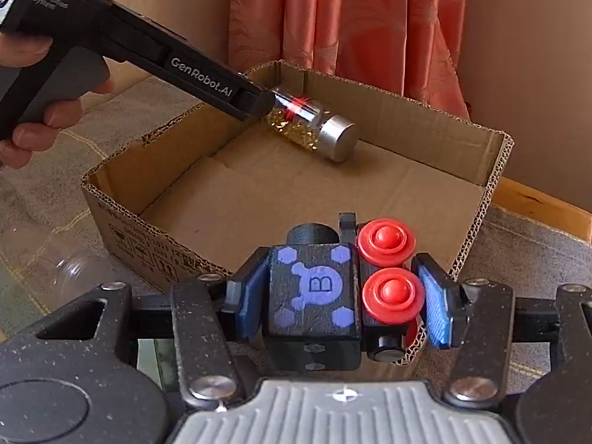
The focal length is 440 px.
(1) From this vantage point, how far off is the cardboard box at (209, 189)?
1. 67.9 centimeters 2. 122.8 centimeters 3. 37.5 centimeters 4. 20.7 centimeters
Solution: 3.
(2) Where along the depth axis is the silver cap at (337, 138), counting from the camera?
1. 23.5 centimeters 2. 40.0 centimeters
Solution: 2.
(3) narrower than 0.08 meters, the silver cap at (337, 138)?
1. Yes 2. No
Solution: 1.
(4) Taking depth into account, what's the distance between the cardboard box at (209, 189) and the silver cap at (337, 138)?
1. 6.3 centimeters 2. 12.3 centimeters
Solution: 2.
